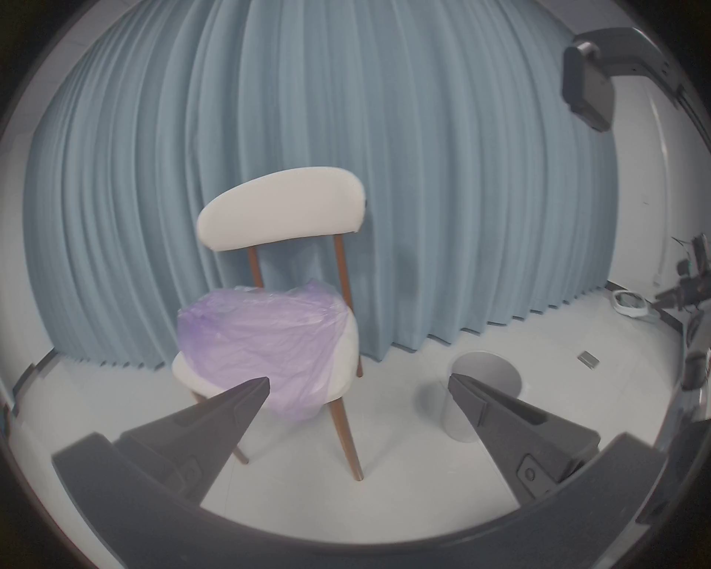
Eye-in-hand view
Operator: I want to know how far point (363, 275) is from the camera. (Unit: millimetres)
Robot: 736 millimetres.
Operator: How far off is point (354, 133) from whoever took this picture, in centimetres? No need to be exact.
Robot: 51 centimetres.
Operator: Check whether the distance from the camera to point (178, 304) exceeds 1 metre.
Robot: Nope.
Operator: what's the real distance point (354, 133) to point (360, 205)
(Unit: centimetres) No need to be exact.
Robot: 30 centimetres.
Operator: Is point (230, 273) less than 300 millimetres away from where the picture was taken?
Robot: Nope.
